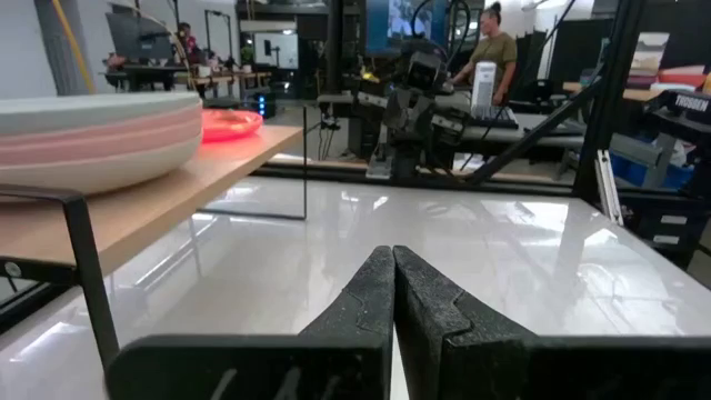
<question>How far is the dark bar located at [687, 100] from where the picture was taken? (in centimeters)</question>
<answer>71.1 cm</answer>
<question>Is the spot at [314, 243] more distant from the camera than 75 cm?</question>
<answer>No</answer>
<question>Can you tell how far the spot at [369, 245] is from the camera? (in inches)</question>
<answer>20.4 in</answer>
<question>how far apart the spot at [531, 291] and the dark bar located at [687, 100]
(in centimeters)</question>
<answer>62.3 cm</answer>
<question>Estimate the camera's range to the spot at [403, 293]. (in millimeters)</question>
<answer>82 mm</answer>
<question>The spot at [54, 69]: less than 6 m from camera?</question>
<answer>Yes</answer>
